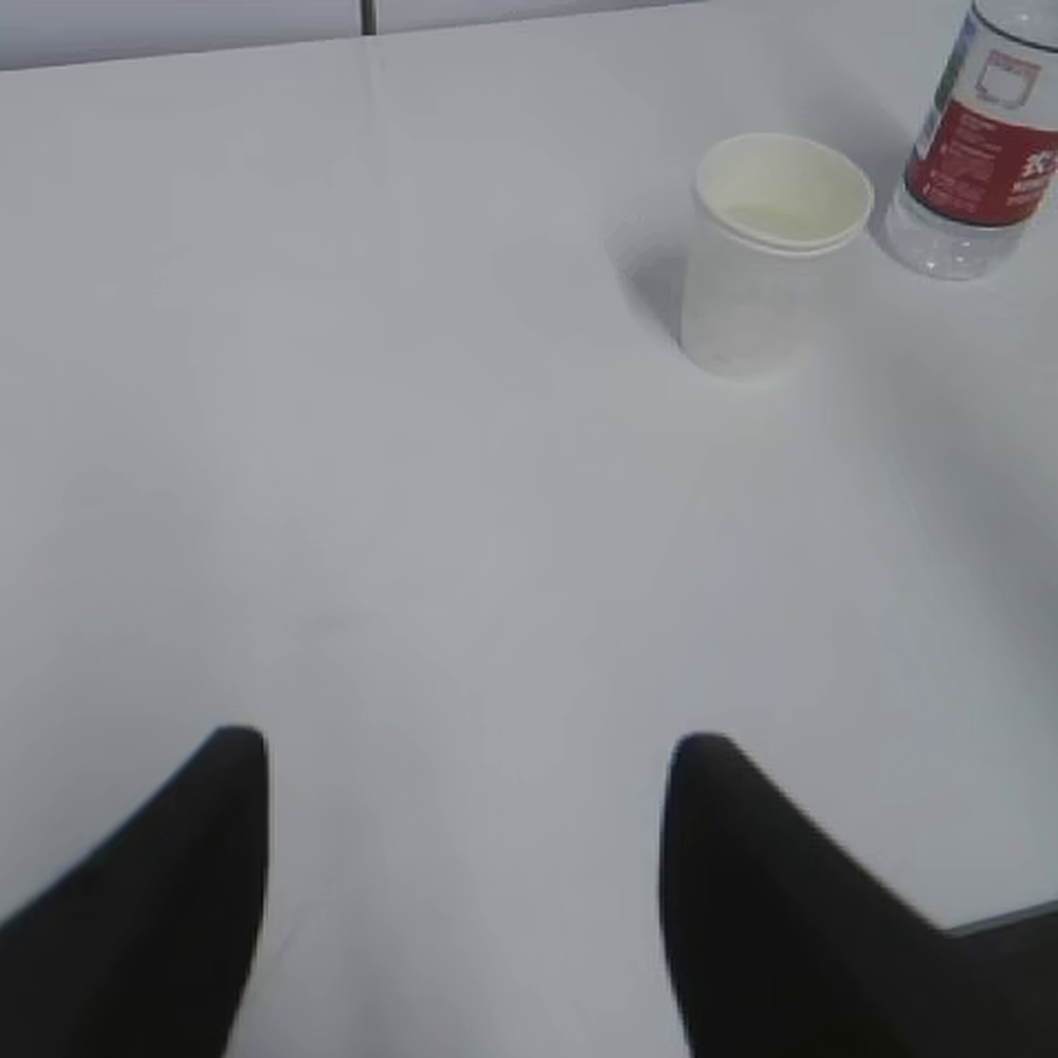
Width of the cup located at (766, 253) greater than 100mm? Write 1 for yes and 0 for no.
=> 0
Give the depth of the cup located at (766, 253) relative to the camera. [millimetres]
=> Roughly 422mm from the viewpoint.
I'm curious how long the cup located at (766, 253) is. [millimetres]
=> around 101mm
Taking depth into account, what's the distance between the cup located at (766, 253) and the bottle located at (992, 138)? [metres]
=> The distance is about 0.137m.
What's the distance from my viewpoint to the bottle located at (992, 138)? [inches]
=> It's roughly 18.7in from the lens.
